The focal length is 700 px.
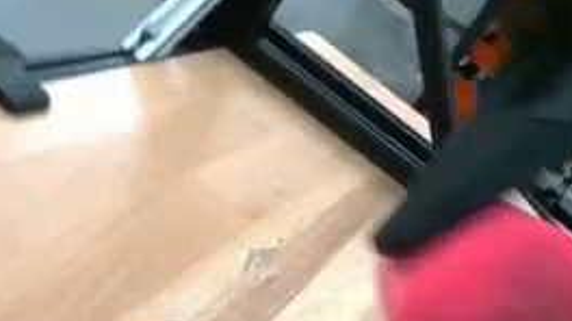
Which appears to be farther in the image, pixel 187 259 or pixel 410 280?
pixel 187 259

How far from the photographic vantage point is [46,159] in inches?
14.36

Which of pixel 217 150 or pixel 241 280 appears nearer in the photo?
pixel 241 280

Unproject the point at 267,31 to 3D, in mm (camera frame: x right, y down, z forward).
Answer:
(-12, -107, 618)

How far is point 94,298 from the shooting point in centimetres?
30.3

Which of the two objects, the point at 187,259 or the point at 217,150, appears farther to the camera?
the point at 217,150

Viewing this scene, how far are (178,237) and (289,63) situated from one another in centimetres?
25.7

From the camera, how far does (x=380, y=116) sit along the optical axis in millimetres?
608

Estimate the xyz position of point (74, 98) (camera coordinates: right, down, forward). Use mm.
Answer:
(-114, -32, 420)

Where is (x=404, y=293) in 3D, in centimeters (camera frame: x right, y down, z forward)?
(1.8, 2.0, 10.3)

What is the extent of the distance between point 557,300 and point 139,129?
358 millimetres

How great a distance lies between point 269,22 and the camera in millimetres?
589

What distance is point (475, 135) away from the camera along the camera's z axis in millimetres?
129

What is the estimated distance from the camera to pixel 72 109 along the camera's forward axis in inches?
16.18

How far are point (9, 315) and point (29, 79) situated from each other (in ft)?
0.534

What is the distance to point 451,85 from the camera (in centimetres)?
53.5

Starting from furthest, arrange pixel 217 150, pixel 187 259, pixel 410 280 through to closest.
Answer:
pixel 217 150 > pixel 187 259 > pixel 410 280

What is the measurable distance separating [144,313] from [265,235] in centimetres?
11.1

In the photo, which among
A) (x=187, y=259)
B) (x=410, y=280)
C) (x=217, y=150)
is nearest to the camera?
(x=410, y=280)

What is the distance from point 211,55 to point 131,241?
0.847 feet

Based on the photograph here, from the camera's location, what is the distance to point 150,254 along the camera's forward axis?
1.122 feet

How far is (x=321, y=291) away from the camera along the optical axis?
1.266 feet

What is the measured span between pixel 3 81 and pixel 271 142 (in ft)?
0.577
